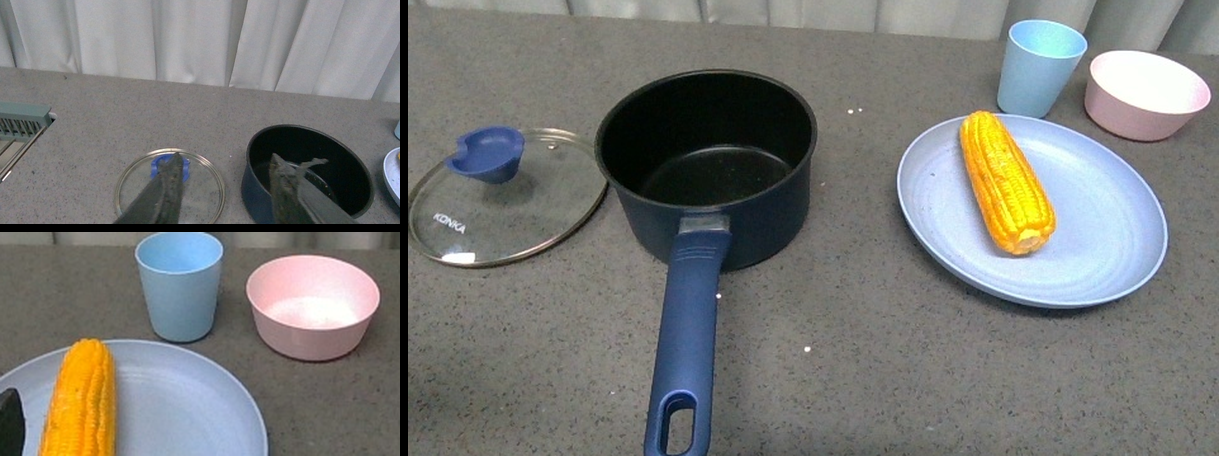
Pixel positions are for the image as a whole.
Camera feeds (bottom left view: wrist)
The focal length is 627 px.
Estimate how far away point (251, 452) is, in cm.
43.4
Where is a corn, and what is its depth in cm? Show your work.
Pixel: (77, 431)
Edges: (44, 426), (115, 440)
Span in the image = √((115 − 44)² + (440 − 426)²) = 72 px
Physical span ≈ 4.8 cm
Distance = focal length × physical span ÷ span in the image = 627 × 4.8 ÷ 72 = 41.8 cm
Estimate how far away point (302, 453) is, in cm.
45.7
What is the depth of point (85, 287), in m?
0.652
